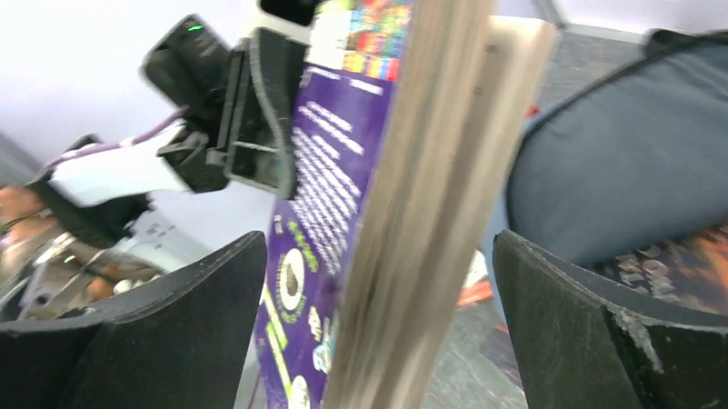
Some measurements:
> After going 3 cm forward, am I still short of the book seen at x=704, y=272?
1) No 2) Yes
2)
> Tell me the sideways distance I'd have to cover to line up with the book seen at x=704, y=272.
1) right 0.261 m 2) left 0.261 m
1)
